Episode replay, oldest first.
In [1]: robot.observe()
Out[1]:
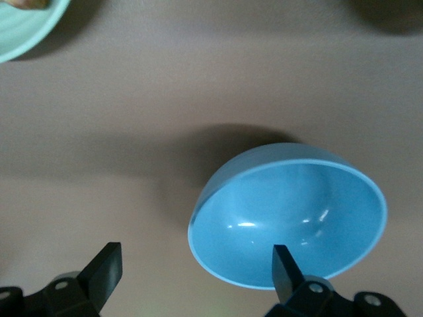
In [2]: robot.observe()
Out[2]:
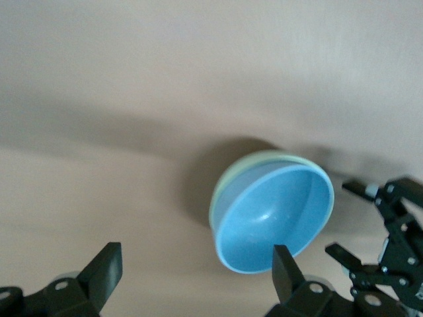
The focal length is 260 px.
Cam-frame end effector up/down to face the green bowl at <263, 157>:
up
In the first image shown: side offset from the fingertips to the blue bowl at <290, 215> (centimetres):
right: 7.8
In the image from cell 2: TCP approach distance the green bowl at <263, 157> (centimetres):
9.7
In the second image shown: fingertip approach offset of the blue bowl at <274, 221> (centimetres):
15.1
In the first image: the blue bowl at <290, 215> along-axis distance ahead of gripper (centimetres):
6.2
